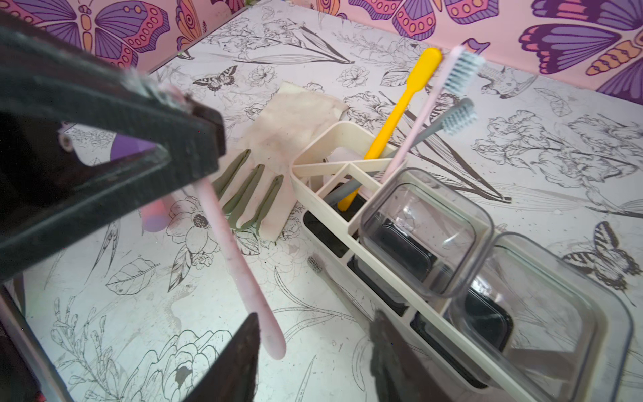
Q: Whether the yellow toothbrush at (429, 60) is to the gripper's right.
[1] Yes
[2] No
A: [1] Yes
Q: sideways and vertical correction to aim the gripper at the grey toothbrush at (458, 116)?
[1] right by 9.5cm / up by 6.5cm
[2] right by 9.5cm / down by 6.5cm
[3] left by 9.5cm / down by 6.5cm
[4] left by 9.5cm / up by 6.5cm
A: [1] right by 9.5cm / up by 6.5cm
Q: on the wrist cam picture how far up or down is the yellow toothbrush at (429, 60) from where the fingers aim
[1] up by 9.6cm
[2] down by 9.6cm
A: [1] up by 9.6cm
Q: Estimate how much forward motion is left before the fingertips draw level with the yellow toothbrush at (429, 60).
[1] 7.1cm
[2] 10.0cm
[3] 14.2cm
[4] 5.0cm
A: [2] 10.0cm
